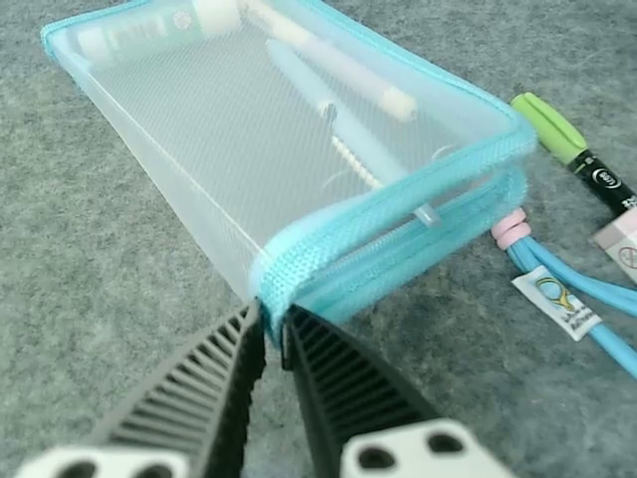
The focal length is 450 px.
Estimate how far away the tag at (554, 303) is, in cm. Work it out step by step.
Actual size ≈ 1.2 cm
Edge pixels: (545, 314), (567, 290)
Size in the image = √((567 − 545)² + (314 − 290)²) = 33 px
Distance from the camera = focal length × actual size ÷ size in the image = 450 × 1.2 ÷ 33 = 16.4 cm
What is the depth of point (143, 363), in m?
0.169
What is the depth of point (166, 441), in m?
0.077
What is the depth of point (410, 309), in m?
0.169
